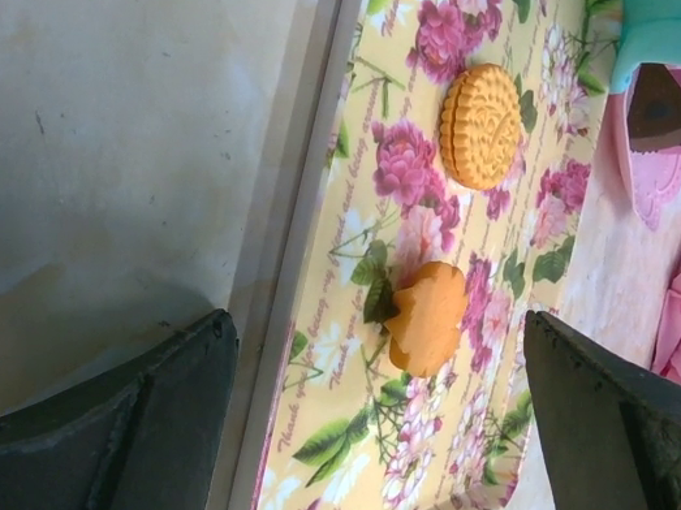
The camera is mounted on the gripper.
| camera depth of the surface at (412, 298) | 19.1 centimetres |
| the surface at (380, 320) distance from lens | 20.4 centimetres |
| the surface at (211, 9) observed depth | 13.4 centimetres |
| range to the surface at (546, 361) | 12.6 centimetres |
